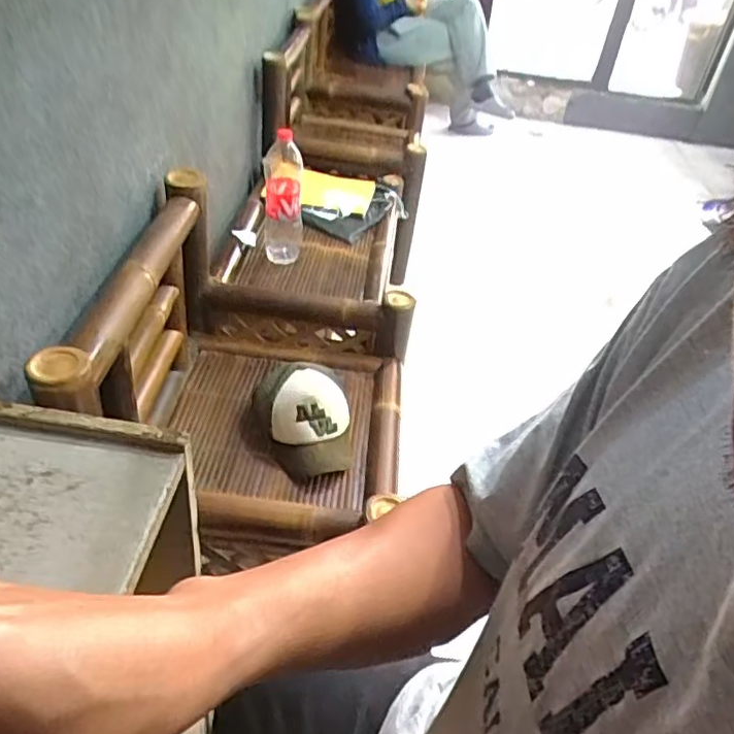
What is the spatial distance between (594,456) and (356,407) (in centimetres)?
99.9

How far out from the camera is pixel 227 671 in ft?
0.812

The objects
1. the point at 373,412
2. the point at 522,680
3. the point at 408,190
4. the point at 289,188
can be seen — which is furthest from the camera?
the point at 408,190

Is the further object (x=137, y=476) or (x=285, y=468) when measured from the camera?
(x=285, y=468)

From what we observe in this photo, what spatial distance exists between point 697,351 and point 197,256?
110.0cm

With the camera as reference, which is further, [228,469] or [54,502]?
[228,469]

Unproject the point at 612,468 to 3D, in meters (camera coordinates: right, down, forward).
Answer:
(0.112, 0.046, 0.293)

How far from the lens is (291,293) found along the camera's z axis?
1.453 meters

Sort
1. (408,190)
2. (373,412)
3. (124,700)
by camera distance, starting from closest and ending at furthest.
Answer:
(124,700), (373,412), (408,190)

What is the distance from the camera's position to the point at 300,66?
2149mm

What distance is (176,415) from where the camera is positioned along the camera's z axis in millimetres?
1204

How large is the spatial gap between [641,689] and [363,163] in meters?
1.867

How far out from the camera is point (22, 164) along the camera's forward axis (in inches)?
29.36

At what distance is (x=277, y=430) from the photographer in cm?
113.6

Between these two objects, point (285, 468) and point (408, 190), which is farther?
point (408, 190)

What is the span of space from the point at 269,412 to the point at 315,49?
1.599m

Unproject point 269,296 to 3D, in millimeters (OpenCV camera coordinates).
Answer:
(-215, -156, 1421)

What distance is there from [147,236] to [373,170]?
96.2cm

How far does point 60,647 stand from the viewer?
0.204 metres

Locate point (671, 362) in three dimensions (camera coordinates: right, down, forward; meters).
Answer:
(0.140, -0.002, 0.295)

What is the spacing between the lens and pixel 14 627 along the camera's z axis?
0.650ft

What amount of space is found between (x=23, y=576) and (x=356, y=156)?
5.949ft

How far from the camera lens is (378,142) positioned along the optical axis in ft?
6.857
